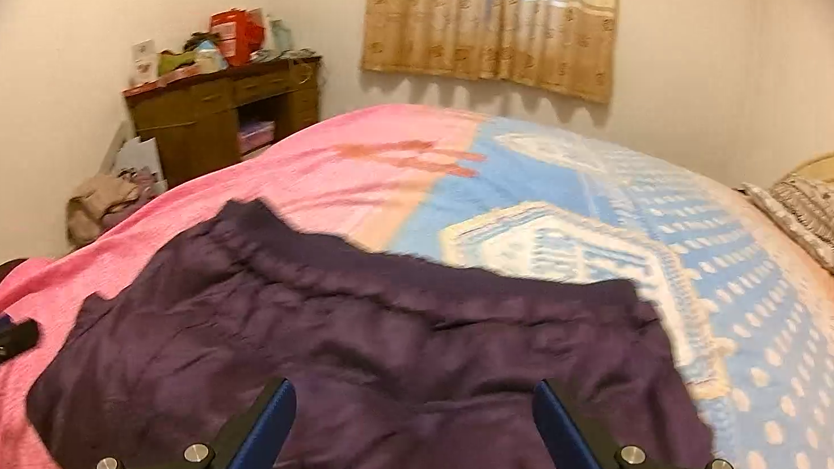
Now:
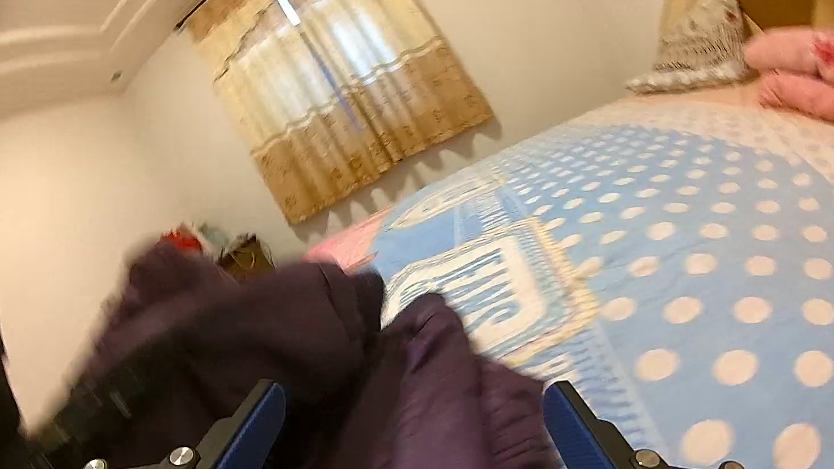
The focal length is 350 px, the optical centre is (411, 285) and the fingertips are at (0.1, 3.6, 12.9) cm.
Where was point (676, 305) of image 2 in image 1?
[770, 425]
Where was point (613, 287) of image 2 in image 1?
[738, 377]
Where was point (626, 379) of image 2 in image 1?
[741, 463]
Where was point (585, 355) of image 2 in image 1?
[722, 425]
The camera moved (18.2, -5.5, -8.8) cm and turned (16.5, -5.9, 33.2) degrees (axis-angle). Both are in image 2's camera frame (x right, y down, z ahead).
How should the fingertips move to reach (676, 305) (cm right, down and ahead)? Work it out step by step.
Match in image 1: (770, 425)
Lens distortion: too large to triangulate
Estimated depth ≈ 20.3 cm
Right of the camera ≈ 19.5 cm
Down from the camera ≈ 1.5 cm
From the fingertips = (right, down, depth) - fingertips = (19.5, 1.5, 20.3) - (0.1, 3.6, 12.9) = (19.4, -2.1, 7.4) cm
Between the fingers? no
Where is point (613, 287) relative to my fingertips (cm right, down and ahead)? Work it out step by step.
Match in image 1: (738, 377)
Lens distortion: too large to triangulate
Estimated depth ≈ 26.3 cm
Right of the camera ≈ 17.2 cm
Down from the camera ≈ 0.1 cm
From the fingertips = (right, down, depth) - fingertips = (17.2, 0.1, 26.3) - (0.1, 3.6, 12.9) = (17.1, -3.5, 13.4) cm
Between the fingers? no
